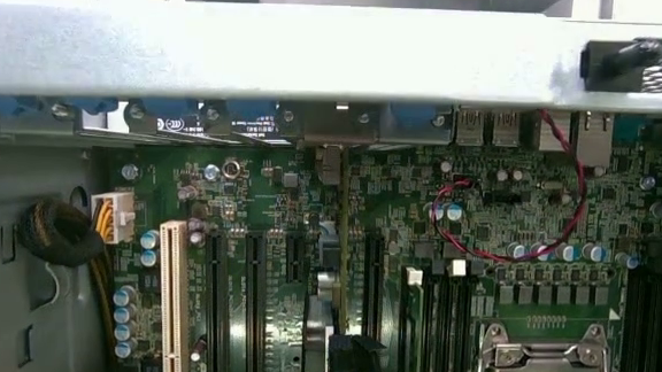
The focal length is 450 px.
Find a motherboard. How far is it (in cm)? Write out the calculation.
Pixel: (279, 229)
Edge pixels: (116, 296), (646, 285)
Span in the image = √((646 - 116)² + (296 - 285)²) = 530 px
True span ≈ 28.0 cm
Distance from the camera = focal length × true span / span in the image = 450 × 28.0 / 530 = 23.8 cm
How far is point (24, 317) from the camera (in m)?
0.177
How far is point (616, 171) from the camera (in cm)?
23.7
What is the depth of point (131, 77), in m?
0.080
